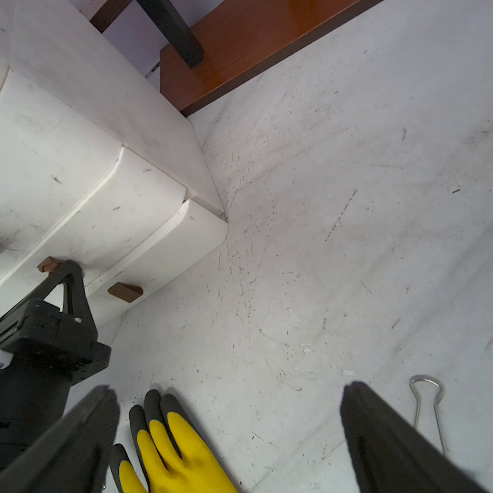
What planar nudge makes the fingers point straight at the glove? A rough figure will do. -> 4 centimeters to the left / 21 centimeters down.
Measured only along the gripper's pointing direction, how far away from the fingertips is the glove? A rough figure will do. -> 8 centimeters.
